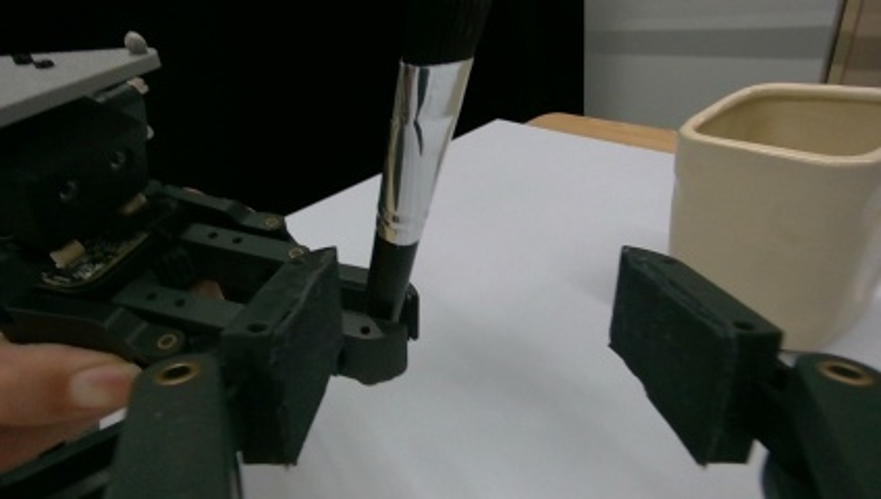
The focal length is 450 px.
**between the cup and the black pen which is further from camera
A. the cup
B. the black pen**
A.

